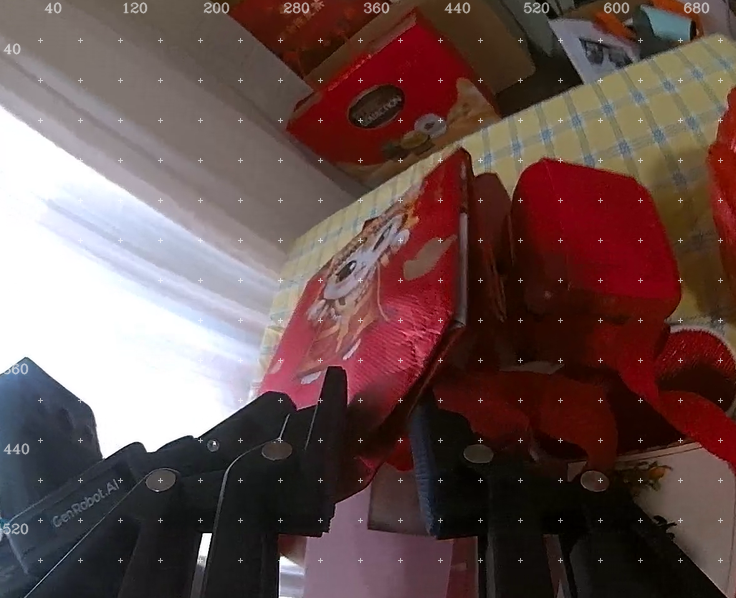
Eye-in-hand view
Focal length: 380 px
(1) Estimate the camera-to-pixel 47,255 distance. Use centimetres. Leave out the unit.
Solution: 39.9
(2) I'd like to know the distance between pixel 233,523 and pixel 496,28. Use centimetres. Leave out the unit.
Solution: 73.9
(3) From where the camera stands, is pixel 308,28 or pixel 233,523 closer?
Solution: pixel 233,523
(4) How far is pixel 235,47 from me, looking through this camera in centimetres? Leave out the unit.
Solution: 54.9
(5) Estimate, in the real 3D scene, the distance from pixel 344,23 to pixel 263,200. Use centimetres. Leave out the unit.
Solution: 36.3
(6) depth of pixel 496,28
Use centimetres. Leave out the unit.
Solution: 52.8
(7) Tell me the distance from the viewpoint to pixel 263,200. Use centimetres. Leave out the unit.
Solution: 55.9
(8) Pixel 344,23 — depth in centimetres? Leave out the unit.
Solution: 56.6
